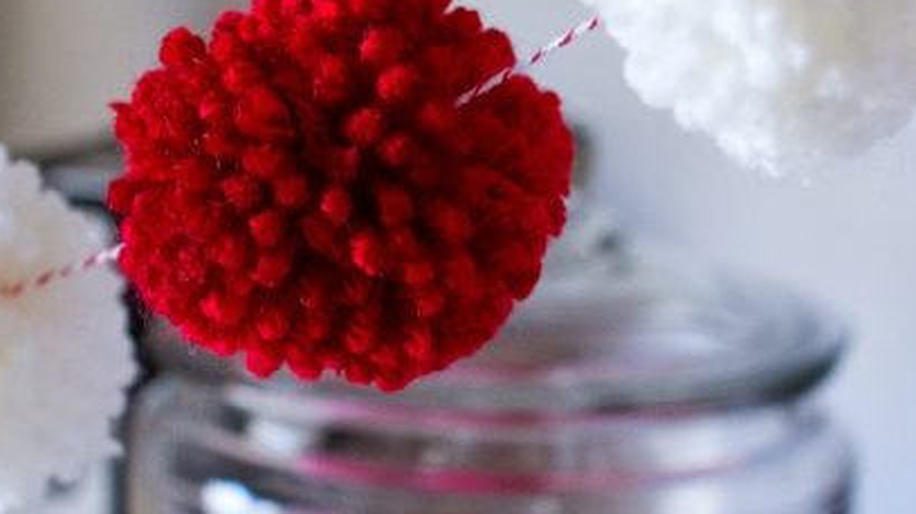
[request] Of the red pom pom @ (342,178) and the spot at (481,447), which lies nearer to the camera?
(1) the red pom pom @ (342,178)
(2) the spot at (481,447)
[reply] (1)
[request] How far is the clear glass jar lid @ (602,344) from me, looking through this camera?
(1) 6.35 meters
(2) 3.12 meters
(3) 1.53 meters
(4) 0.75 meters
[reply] (4)
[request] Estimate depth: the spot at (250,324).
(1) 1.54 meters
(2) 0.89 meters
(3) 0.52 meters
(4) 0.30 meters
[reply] (3)
